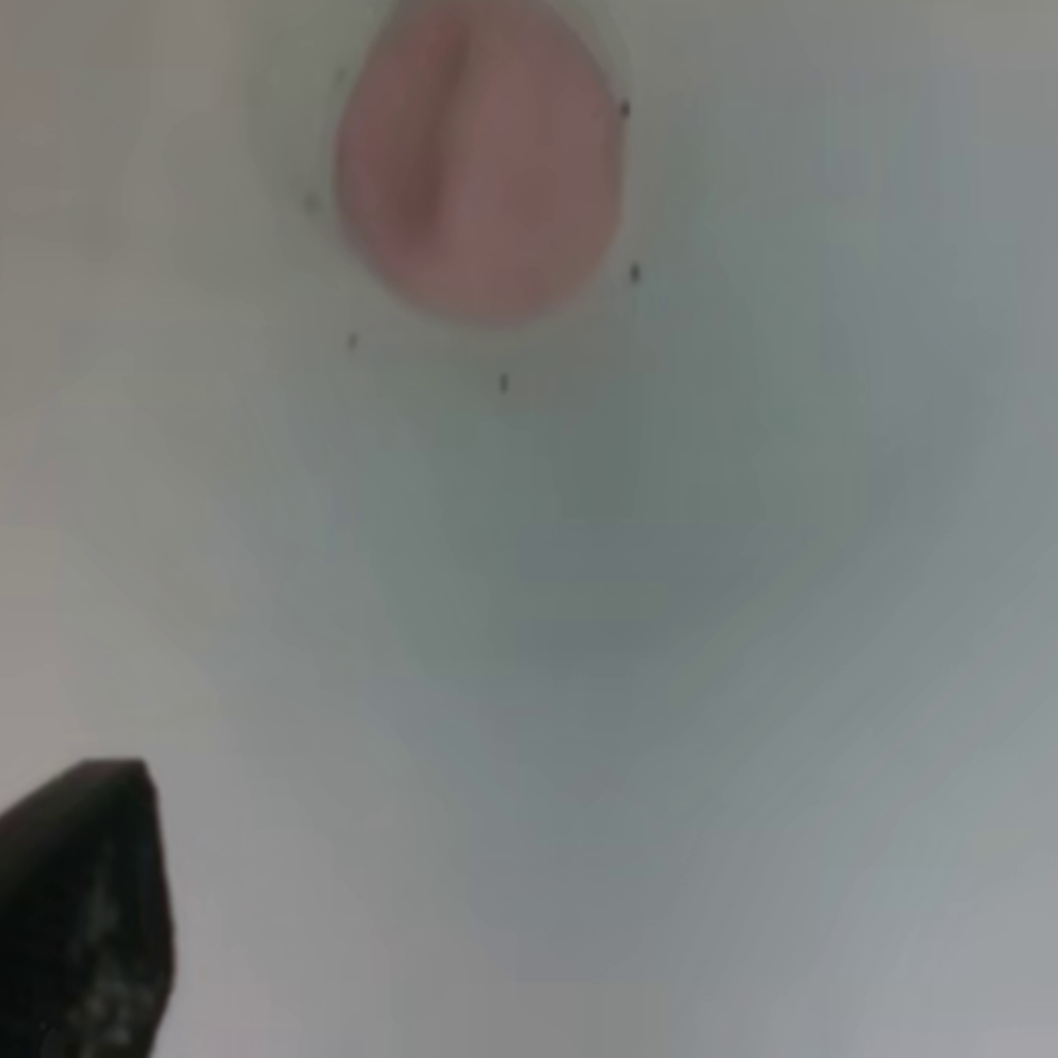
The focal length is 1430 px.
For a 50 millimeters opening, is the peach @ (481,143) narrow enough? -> no
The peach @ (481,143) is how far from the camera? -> Along the camera's viewing axis, the peach @ (481,143) is 32.0 centimeters out.
